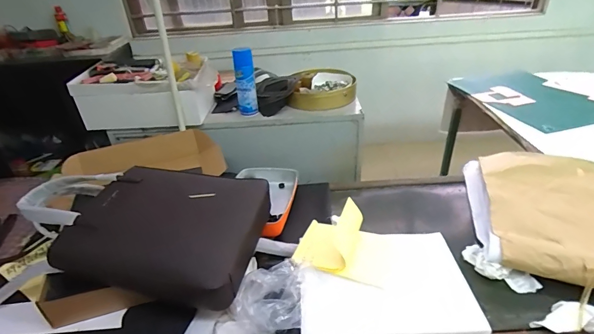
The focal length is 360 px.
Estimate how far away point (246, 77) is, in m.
1.177
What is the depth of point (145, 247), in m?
0.734
